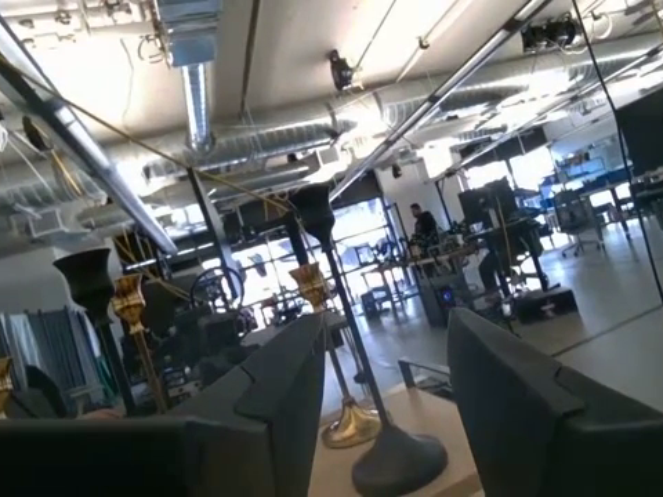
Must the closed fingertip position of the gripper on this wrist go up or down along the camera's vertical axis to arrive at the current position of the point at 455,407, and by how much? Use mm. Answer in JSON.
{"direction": "down", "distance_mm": 121}

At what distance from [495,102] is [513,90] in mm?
237

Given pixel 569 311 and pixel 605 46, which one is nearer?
pixel 569 311

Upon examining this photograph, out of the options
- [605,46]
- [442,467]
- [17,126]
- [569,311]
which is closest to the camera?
[442,467]

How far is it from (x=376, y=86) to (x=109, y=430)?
4.856 meters

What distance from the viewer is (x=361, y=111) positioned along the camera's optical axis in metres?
4.609

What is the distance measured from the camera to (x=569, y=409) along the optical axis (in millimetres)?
60

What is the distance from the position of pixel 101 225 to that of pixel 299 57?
10.500ft

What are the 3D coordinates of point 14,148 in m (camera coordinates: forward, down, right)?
(3.797, -0.836, -2.640)

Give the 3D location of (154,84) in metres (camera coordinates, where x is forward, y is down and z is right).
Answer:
(3.398, -1.231, -1.330)

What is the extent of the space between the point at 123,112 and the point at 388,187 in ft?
9.746

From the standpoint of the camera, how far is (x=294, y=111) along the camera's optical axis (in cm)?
450.3

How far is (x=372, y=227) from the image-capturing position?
211.20 inches

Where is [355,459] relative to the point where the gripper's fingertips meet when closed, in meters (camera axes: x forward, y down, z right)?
(0.238, 0.146, 0.004)

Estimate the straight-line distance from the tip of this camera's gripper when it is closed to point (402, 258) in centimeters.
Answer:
517.7

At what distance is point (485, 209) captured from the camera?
14.589ft

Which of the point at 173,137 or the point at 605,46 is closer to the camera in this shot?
the point at 173,137

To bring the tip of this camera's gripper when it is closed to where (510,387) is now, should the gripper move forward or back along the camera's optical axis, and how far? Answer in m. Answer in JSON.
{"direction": "back", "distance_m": 0.035}

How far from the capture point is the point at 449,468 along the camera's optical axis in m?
0.291

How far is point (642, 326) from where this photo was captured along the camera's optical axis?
3.037m

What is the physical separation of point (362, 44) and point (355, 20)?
358 millimetres

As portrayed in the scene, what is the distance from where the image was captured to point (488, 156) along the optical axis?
536.4 cm

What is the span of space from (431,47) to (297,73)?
127.2 centimetres

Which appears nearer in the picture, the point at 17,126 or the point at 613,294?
the point at 17,126

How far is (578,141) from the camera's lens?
5.051 m

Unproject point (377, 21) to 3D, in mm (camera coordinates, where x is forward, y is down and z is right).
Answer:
(3504, -1793, 369)

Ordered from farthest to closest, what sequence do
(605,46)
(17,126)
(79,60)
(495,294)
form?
1. (605,46)
2. (495,294)
3. (17,126)
4. (79,60)
